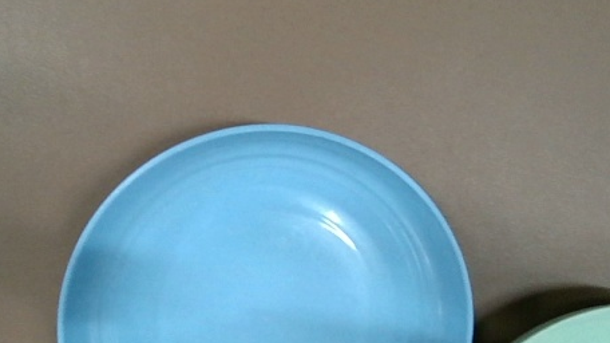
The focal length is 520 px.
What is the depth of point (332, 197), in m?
0.256
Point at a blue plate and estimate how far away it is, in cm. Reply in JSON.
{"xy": [262, 244], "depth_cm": 26.0}
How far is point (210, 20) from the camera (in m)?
0.250
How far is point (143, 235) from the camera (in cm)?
25.2
